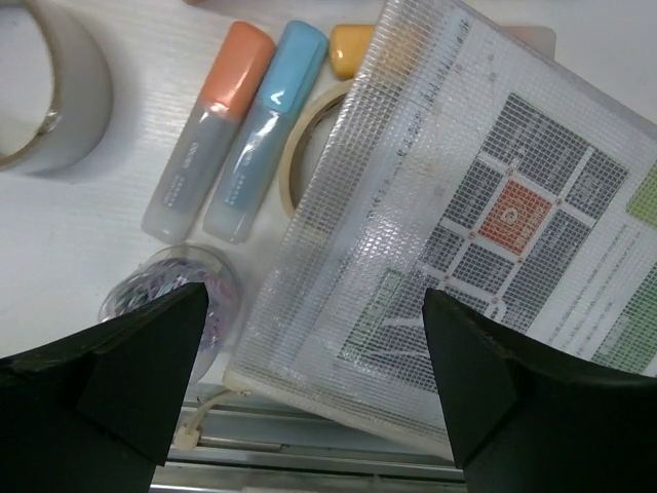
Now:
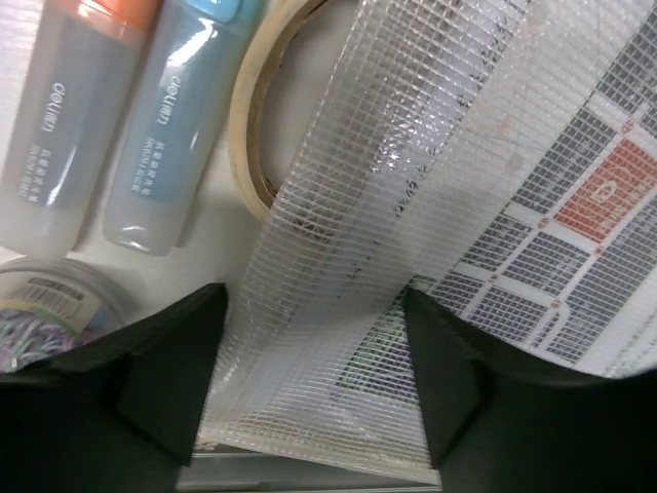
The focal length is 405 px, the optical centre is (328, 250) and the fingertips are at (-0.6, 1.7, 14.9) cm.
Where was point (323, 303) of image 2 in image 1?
[325, 286]
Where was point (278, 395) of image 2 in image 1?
[293, 359]
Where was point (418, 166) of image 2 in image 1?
[378, 190]
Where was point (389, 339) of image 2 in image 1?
[375, 322]
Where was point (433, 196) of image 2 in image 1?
[390, 210]
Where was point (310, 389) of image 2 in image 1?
[317, 358]
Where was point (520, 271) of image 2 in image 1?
[465, 274]
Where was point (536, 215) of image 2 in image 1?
[464, 229]
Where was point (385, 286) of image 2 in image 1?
[368, 276]
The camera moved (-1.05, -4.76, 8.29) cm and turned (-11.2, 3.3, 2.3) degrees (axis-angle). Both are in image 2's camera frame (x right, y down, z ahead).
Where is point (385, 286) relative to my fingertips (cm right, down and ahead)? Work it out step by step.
Match in image 1: (368, 276)
Lens distortion: small
Without the rotation = (368, 276) rotated by (11.2, -3.3, -2.3) degrees = (344, 195)
Parallax in y = 195 - 286 = -91 px
Pixels from centre = 195 - 250 = -55 px
Depth = (focal length * move down - pixels from centre * move ahead) / parallax = (405 * (-4.76) - (-55) * 8.29) / (-91) = (-1927.8 - (-455.95)) / (-91) = -1471.85 / (-91) = 16.2 cm
Right of the camera = (x - centre x) * depth / focal length = (385 - 328) * 16.2 / 405 = 2.3 cm
Down from the camera = (y - centre y) * depth / focal length = (286 - 250) * 16.2 / 405 = 1.4 cm
From the fingertips = (right, down, depth) - fingertips = (2.3, 1.4, 16.2) - (-0.6, 1.7, 14.9) = (2.9, -0.3, 1.3) cm
Would closing now pinch that exact spot? maybe
